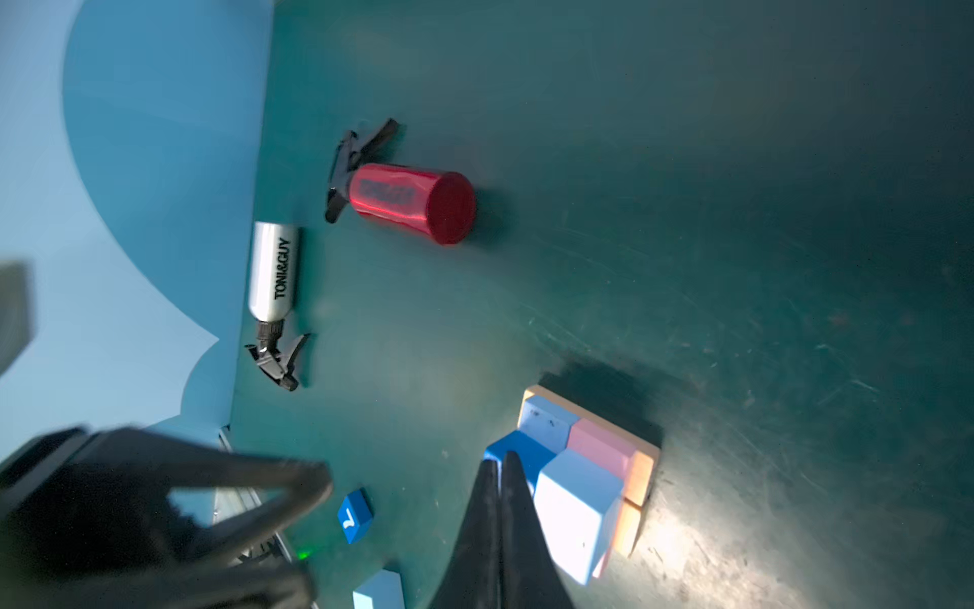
If the image were rotated 180 degrees, which side of the light-blue block at [546, 421] would the silver spray bottle at [275, 237] be on, right or left?
Answer: Right
Would a robot that believes the light-blue block at [546, 421] is further right than the silver spray bottle at [275, 237] in this view be mistaken?
Answer: No
With image rows numbered from the top starting at zero, is the row number of the silver spray bottle at [275, 237] smaller than that of the light-blue block at [546, 421]?
Answer: Yes
